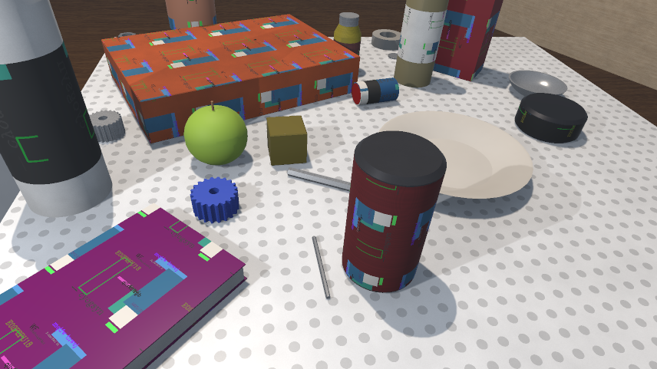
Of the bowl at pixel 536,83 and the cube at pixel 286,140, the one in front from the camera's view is the cube.
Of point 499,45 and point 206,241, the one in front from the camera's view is point 206,241.
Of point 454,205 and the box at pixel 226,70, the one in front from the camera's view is point 454,205.
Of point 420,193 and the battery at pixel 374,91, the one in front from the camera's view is point 420,193.
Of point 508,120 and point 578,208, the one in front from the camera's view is point 578,208.
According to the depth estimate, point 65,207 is 390 mm from the camera.
